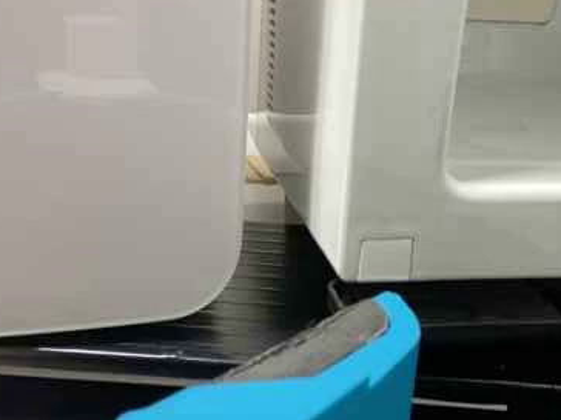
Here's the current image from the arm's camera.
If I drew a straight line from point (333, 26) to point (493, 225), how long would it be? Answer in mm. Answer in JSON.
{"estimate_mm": 88}
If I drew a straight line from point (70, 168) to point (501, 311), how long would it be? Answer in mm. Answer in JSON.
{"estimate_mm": 164}
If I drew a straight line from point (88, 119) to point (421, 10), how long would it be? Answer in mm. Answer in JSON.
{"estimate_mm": 118}
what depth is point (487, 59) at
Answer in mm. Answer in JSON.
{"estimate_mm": 495}
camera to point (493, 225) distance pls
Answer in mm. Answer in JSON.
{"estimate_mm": 242}
